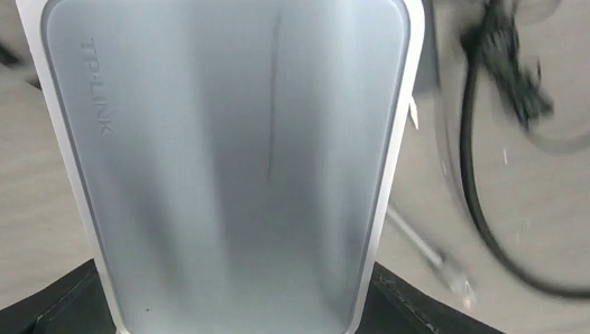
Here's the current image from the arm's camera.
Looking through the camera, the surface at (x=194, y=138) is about 0.10 m away.
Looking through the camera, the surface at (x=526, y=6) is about 0.26 m away.
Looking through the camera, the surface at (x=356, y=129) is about 0.10 m away.
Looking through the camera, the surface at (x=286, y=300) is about 0.13 m away.
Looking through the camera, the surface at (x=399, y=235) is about 0.30 m away.
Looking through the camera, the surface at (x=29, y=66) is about 0.23 m away.
